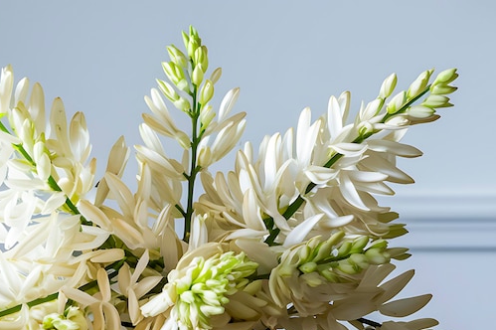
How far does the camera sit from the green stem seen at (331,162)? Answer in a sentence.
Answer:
The depth of the green stem seen at (331,162) is 33.8 in.
